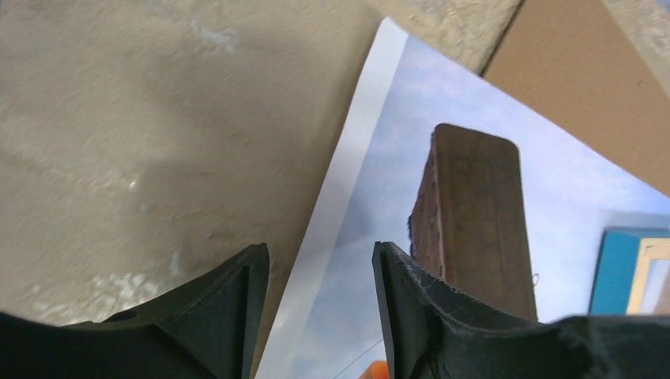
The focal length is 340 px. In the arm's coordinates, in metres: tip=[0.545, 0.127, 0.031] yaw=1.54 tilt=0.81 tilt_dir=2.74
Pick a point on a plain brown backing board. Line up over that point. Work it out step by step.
Plain brown backing board: pixel (568, 66)
Going straight down, the gripper lands at: (314, 244)
Offset right in the picture: about 0.156 m
Offset up in the picture: about 0.096 m
Picture right, in the arm's axes = (cos(yaw), sin(yaw)) = (cos(1.54), sin(1.54)) = (0.031, 1.000)
Picture up, in the arm's axes = (-sin(yaw), cos(yaw)) = (-1.000, 0.031)
Move = offset right * picture right + offset up * picture up = 0.156 * (0.031, 1.000) + 0.096 * (-1.000, 0.031) = (-0.091, 0.159) m
Goal = tip + move = (0.545, 0.127) + (-0.091, 0.159) = (0.454, 0.286) m
Distance to move = sqrt((-0.091)^2 + 0.159^2) = 0.183 m
Already lined up (within 0.02 m)? 0.183 >= 0.02, so no
